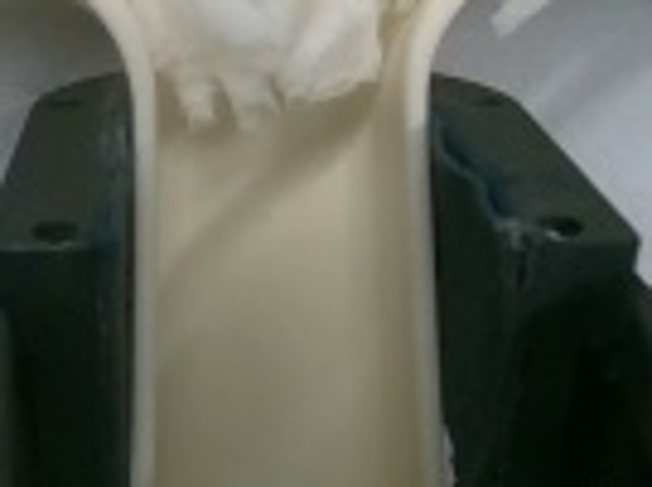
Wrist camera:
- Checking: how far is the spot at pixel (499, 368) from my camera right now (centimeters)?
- The spot at pixel (499, 368) sits 8.0 centimetres from the camera.
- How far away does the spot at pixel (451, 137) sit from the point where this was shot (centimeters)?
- The depth of the spot at pixel (451, 137) is 9.0 centimetres.
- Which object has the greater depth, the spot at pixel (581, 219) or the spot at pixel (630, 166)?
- Between the spot at pixel (630, 166) and the spot at pixel (581, 219), the one that lies farther from the camera is the spot at pixel (630, 166).
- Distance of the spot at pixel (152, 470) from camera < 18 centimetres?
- yes
